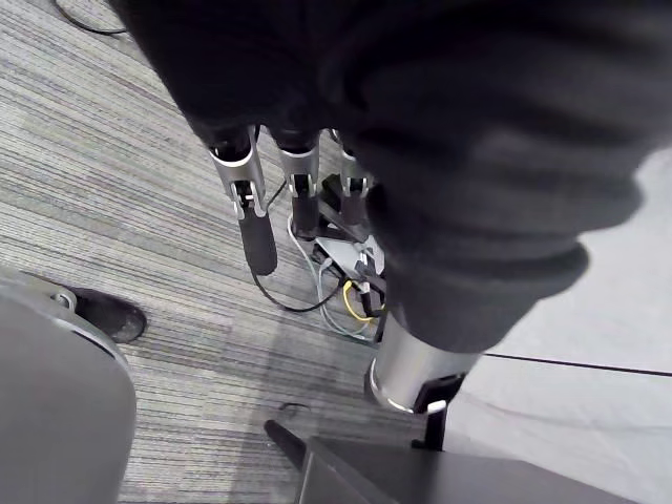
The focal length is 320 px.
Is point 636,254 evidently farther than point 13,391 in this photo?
Yes

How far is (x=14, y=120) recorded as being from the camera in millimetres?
473

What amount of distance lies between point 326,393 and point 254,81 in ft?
2.299

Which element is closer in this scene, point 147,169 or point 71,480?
point 71,480

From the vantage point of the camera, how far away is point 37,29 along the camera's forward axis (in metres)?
0.499

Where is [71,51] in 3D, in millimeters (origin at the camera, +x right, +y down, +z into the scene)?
(-468, -360, 524)

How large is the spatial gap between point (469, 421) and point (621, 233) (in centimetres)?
49.7

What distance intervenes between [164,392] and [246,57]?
61.1 centimetres

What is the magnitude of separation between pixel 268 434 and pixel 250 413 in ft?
0.168

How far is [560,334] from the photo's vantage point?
622mm

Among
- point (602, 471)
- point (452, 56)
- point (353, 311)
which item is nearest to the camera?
point (452, 56)

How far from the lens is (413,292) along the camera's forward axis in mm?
74

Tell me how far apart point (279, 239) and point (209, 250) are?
0.470ft

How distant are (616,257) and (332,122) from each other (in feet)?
2.388

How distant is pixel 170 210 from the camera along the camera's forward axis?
575mm

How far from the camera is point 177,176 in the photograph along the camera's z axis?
0.589m

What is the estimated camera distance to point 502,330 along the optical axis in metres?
0.079

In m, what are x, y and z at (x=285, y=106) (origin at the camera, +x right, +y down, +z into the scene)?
(-0.014, -0.035, 0.070)

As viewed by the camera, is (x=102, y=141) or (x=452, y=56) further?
(x=102, y=141)

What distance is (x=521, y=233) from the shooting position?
5.7 centimetres

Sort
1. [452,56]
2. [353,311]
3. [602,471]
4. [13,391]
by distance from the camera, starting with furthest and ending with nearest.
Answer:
[353,311], [602,471], [13,391], [452,56]

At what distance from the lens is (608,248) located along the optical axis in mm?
603

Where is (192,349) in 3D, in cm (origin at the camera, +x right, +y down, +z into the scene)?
(-27.5, 15.5, 56.3)
